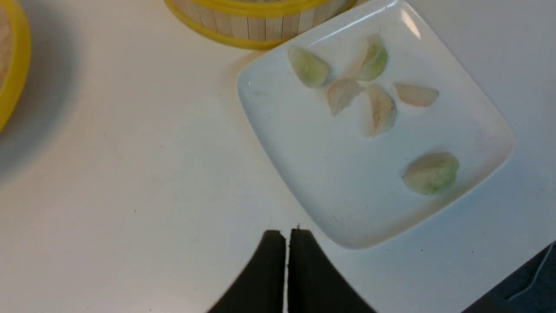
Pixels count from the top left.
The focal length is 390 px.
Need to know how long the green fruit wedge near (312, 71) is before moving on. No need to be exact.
5 centimetres

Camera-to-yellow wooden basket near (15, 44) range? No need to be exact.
34 centimetres

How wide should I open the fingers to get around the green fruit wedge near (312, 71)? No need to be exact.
3 centimetres

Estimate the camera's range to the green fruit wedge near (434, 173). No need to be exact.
39 centimetres

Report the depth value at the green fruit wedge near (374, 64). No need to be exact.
43 centimetres

